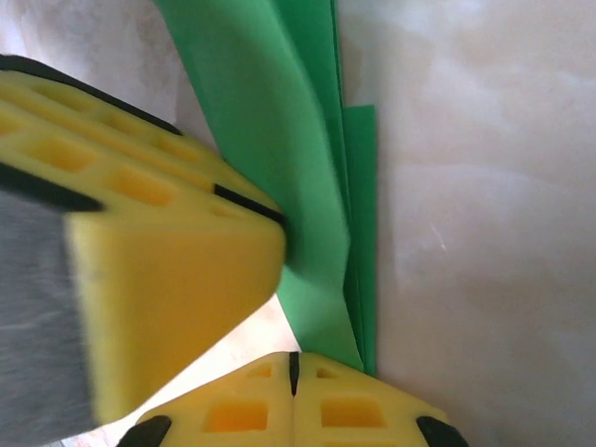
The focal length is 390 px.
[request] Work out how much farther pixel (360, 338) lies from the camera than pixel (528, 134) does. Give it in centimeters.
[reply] around 2.4 centimeters
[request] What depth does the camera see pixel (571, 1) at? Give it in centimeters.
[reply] around 5.0 centimeters
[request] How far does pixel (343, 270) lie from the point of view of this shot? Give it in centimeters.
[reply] around 7.7 centimeters
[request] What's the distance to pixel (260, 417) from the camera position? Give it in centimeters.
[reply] around 7.2 centimeters
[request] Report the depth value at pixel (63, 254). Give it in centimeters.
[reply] around 4.6 centimeters
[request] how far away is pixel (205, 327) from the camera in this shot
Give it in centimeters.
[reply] around 6.4 centimeters
